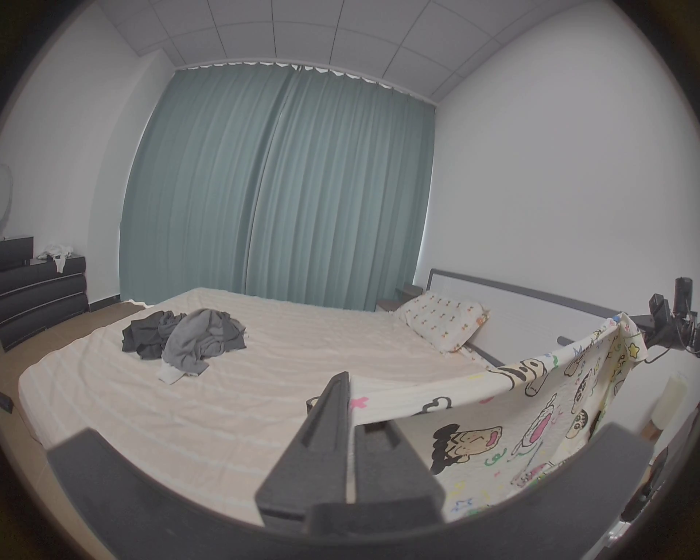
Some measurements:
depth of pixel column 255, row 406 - 42.6 cm
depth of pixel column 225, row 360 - 58.7 cm
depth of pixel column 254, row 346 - 72.6 cm
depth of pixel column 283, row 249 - 163.6 cm
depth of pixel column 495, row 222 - 99.9 cm
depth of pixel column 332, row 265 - 175.9 cm
